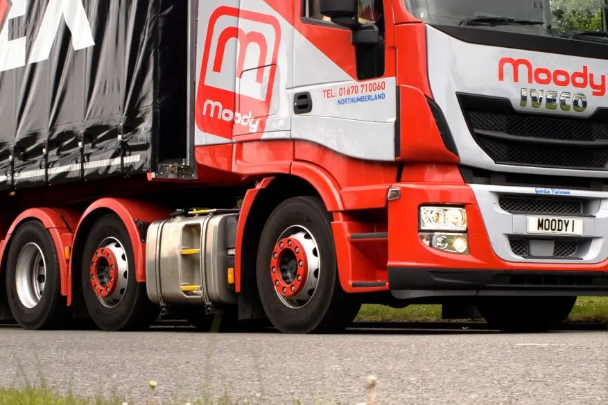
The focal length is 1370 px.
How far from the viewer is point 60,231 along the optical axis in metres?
13.0

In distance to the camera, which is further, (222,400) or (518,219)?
(518,219)

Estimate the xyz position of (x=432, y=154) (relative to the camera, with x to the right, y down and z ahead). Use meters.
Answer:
(0.93, -0.35, 10.05)

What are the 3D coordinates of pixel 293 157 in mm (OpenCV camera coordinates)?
(-82, -351, 10718)

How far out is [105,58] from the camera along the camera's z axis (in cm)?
1215

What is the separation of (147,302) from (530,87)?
4027mm

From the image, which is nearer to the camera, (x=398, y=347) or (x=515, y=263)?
(x=398, y=347)

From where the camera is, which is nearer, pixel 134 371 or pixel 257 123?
pixel 134 371

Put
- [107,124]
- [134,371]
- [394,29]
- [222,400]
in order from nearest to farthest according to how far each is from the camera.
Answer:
[222,400] < [134,371] < [394,29] < [107,124]

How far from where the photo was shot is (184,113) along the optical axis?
1176 cm

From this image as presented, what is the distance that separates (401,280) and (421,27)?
1.85 m

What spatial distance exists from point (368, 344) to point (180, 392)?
124 inches

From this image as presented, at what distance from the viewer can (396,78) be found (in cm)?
1008

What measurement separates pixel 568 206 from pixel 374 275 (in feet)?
5.62

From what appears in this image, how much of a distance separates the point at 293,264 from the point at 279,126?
3.59 ft

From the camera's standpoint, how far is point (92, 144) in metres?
12.2

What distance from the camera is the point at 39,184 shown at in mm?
12846

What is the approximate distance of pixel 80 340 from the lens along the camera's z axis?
999 centimetres

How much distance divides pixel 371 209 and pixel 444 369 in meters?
3.84

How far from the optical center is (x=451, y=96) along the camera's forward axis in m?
10.0

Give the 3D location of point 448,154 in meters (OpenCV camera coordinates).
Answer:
(1.05, -0.35, 10.05)

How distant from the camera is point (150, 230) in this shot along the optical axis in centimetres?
1207

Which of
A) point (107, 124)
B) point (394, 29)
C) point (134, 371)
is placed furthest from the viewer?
point (107, 124)
